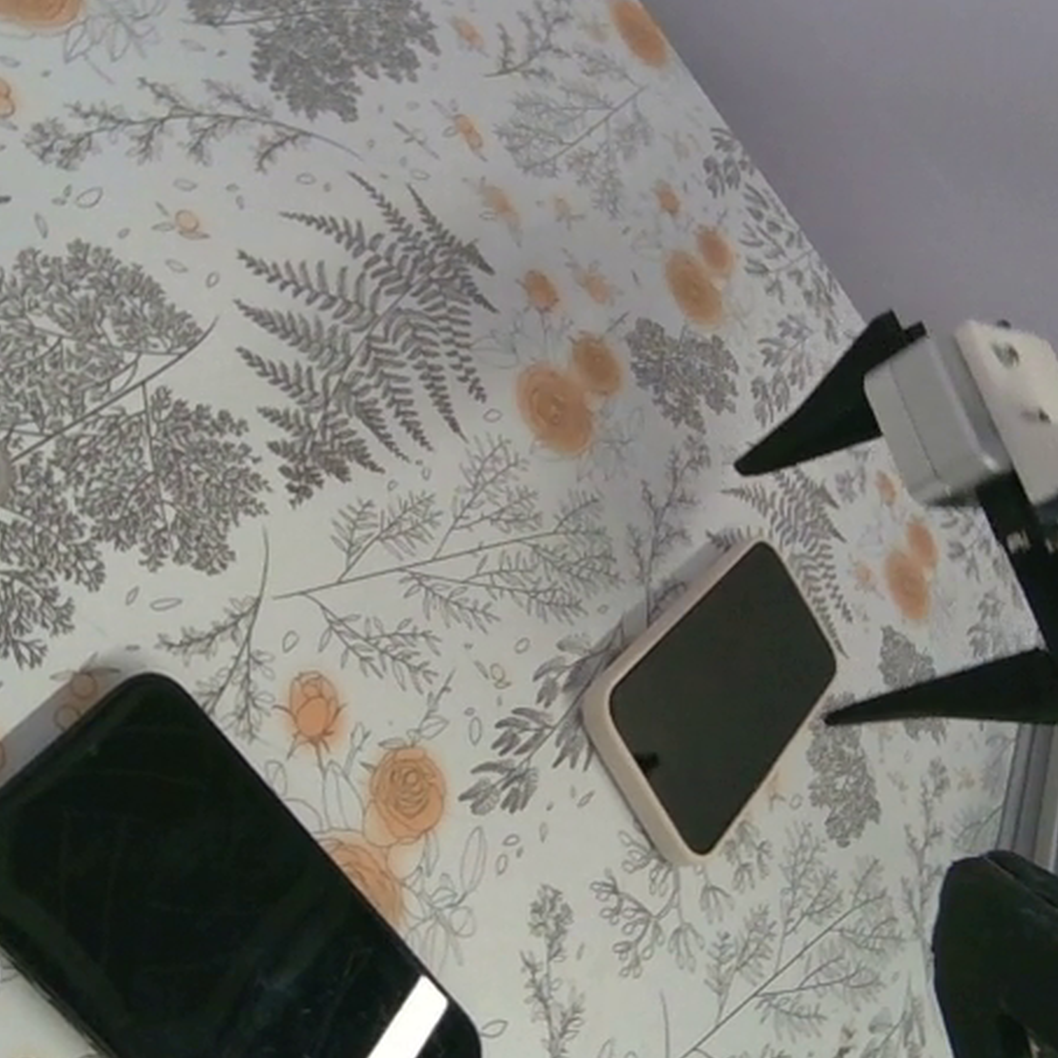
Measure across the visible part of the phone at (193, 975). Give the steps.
Real span ≈ 7.0 cm
Opposite edges: (108, 1050), (330, 858)
Span in the image = √((330 - 108)² + (1050 - 858)²) = 294 px
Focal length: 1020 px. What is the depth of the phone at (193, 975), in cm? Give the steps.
Distance from the camera = focal length · real span / span in the image = 1020 · 7.0 / 294 = 24.3 cm
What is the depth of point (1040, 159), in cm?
57.9
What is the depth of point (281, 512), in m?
0.312
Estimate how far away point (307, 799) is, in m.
0.285
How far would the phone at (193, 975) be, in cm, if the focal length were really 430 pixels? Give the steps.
Distance from the camera = focal length · real span / span in the image = 430 · 7.0 / 294 = 10.2 cm
